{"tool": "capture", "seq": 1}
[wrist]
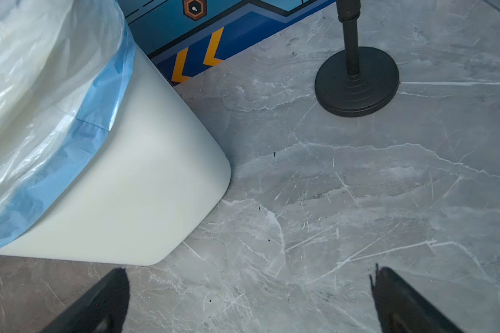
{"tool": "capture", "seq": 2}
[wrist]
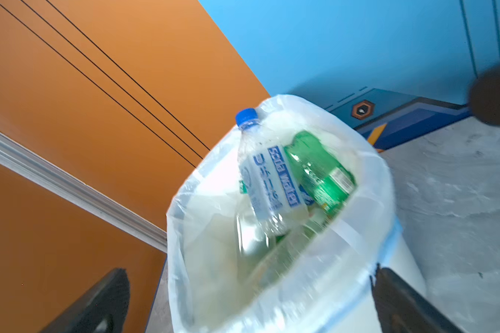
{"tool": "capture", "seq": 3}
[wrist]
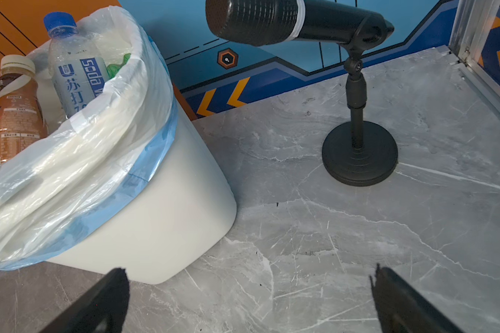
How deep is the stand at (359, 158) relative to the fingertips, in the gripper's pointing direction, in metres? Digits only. 0.271
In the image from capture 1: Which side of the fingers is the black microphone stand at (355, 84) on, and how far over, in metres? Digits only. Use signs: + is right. +0.151
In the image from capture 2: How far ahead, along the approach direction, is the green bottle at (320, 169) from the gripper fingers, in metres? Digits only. 0.214
